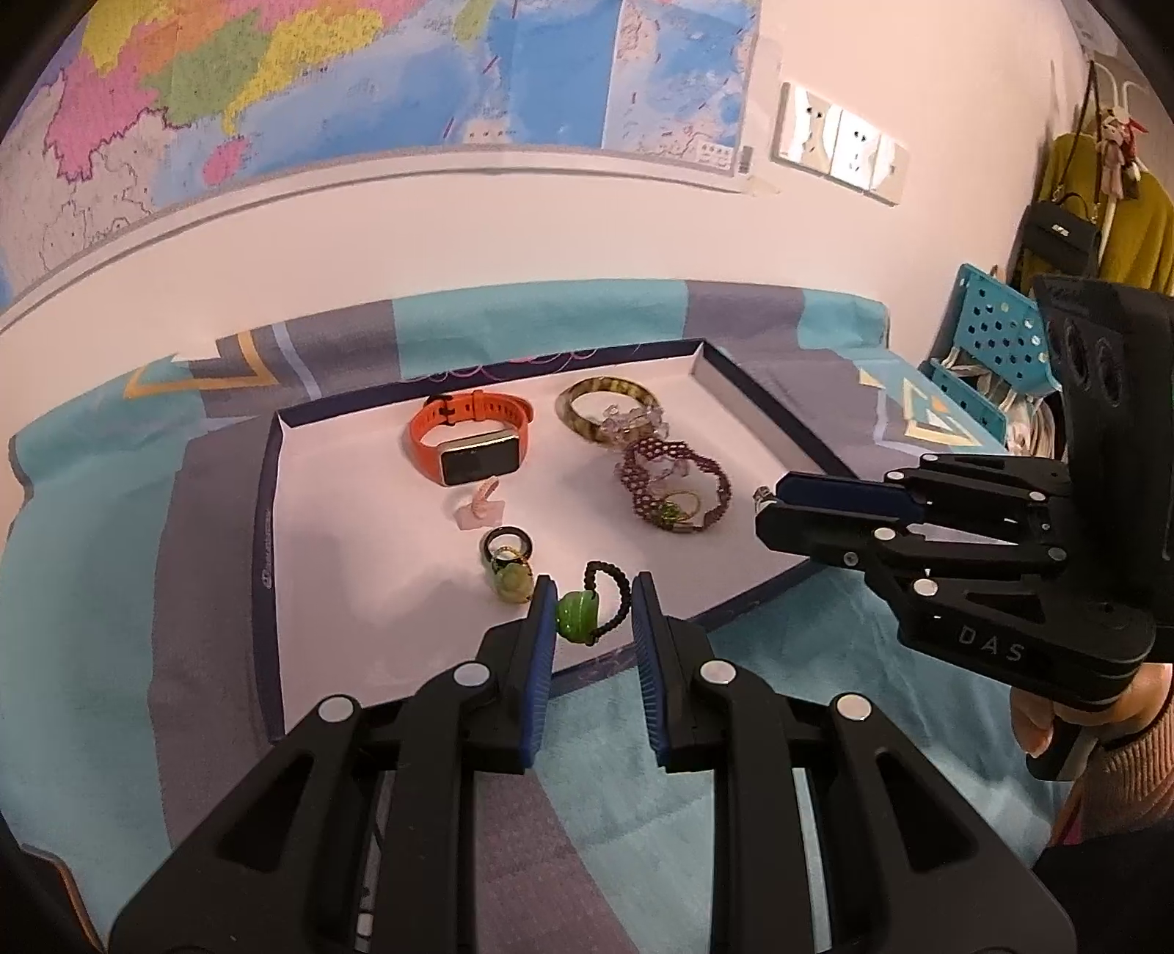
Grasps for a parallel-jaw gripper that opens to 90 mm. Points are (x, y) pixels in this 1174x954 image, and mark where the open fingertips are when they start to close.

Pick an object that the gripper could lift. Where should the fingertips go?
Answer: [[621, 537], [695, 447]]

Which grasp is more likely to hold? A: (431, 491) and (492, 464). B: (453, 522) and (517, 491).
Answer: B

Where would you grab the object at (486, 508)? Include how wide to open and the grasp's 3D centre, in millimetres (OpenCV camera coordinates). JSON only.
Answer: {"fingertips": [[445, 517], [526, 495]], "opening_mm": 42, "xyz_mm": [-51, 16, 215]}

